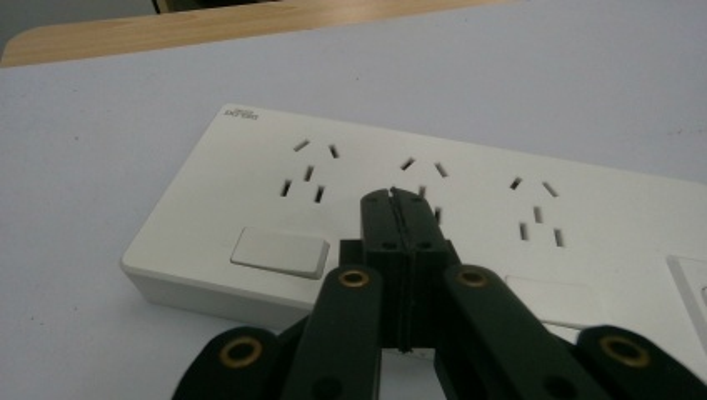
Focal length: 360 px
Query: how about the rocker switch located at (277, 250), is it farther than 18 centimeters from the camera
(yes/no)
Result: no
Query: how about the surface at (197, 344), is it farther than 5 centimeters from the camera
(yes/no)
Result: yes
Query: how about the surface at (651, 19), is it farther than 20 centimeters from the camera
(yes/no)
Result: yes
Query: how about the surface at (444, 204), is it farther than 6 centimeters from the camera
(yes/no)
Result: yes
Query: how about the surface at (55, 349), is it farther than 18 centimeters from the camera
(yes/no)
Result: no
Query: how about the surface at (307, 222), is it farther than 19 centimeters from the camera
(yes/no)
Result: no
